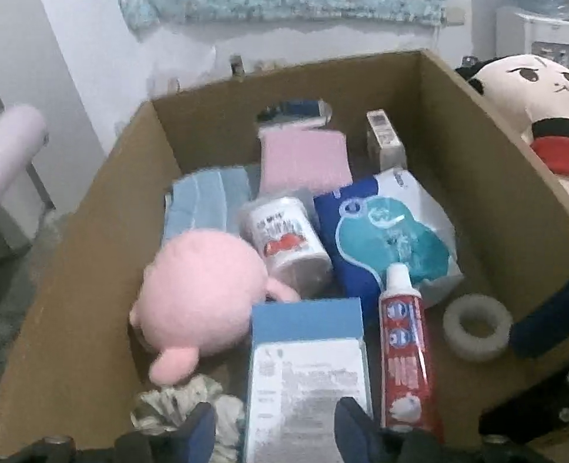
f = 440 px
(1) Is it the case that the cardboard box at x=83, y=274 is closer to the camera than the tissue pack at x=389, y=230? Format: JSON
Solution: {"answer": true}
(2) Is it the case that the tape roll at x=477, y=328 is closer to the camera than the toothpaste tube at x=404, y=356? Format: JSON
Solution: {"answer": false}
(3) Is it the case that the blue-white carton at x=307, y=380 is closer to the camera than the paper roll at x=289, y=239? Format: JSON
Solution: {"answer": true}
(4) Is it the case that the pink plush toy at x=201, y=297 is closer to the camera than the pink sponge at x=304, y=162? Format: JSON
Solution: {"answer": true}
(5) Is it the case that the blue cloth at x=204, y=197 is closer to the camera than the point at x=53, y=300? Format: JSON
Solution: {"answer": false}
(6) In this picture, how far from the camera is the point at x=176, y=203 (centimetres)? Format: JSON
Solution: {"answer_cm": 36.7}
